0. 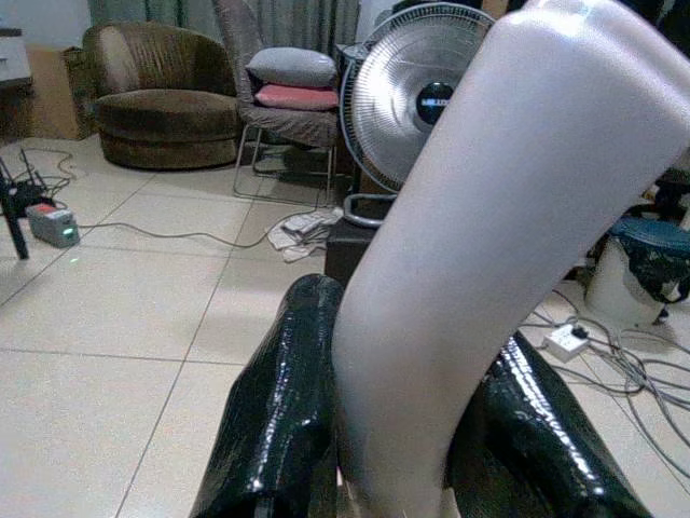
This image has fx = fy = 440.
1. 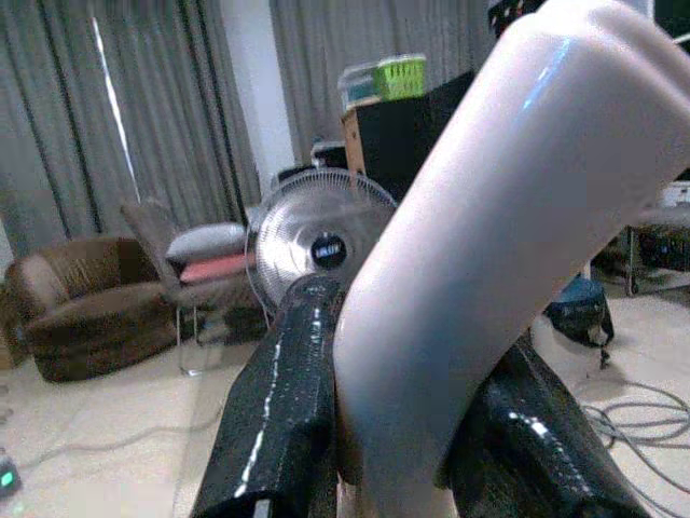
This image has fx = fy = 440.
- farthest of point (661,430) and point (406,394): point (661,430)
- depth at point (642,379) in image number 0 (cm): 106.0
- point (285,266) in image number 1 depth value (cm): 110.8
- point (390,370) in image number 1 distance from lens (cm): 6.1
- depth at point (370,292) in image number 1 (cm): 6.3
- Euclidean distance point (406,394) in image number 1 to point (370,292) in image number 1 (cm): 1.5
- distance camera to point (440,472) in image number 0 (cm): 6.9
